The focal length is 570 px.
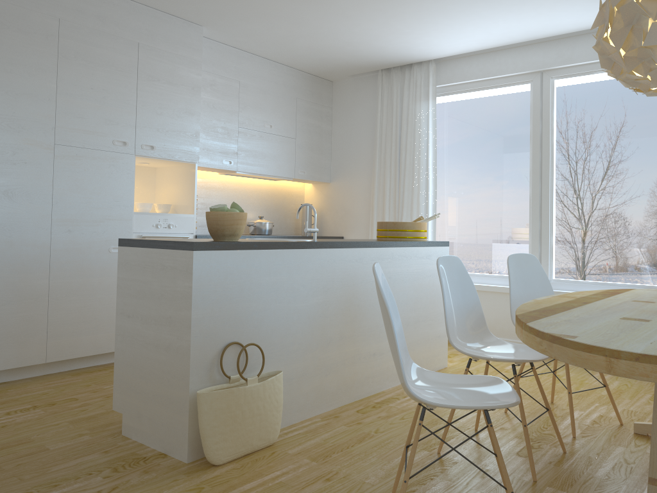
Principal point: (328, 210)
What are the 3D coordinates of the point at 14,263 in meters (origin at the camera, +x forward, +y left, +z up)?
(3.59, 1.99, -0.33)

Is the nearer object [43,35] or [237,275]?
[237,275]

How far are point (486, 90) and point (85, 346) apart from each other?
406 centimetres

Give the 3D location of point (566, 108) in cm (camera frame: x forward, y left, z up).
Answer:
(492, -206, 89)

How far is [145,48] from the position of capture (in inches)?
171

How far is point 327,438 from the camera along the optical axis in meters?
2.76

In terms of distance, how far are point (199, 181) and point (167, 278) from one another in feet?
9.82

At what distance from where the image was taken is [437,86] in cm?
565

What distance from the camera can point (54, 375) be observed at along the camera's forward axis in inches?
150

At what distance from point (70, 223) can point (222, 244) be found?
1.81 m

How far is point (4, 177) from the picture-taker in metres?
3.56

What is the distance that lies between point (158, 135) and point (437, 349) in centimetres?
268

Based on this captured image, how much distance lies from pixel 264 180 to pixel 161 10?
7.18ft

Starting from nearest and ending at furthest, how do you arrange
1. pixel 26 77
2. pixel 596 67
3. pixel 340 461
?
pixel 340 461, pixel 26 77, pixel 596 67

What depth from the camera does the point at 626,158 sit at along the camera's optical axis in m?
4.60

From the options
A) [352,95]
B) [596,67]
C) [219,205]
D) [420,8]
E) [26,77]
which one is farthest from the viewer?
[352,95]

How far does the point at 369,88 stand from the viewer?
613 centimetres

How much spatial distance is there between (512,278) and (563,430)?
2.75 feet

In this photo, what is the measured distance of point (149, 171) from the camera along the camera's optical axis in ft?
16.5

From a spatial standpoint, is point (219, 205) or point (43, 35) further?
point (43, 35)

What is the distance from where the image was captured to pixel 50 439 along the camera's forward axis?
2.68m

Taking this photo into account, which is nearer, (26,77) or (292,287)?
(292,287)

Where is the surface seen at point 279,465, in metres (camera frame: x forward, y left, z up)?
(2.44, 0.21, -1.09)
